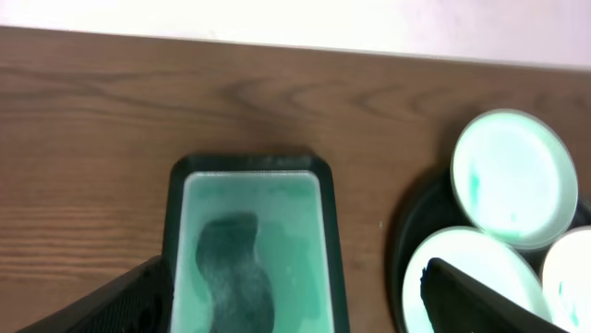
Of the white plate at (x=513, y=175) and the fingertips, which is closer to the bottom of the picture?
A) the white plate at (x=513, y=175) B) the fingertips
B) the fingertips
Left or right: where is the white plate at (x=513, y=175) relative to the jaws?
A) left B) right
B) right
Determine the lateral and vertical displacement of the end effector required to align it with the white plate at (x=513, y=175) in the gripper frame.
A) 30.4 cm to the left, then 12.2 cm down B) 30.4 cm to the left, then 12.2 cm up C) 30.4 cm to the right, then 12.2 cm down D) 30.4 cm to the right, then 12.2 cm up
C) 30.4 cm to the right, then 12.2 cm down
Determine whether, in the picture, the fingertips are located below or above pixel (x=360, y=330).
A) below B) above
B) above
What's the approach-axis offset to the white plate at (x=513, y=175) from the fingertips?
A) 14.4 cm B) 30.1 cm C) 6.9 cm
B) 30.1 cm
